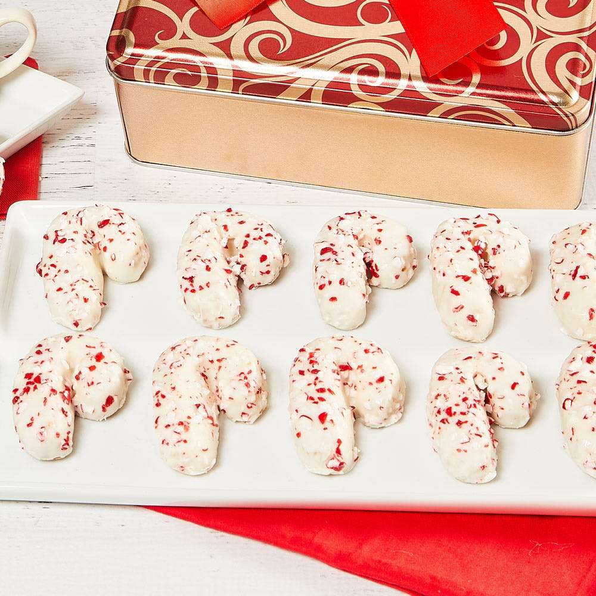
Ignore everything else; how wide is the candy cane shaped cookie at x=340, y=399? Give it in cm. My estimate is 4.8 cm.
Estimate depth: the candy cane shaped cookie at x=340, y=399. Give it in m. Looks like 0.533 m.
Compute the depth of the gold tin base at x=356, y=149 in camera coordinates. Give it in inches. Roughly 24.3 in.
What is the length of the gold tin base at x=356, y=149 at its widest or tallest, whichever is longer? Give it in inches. Looks like 8.9 in.
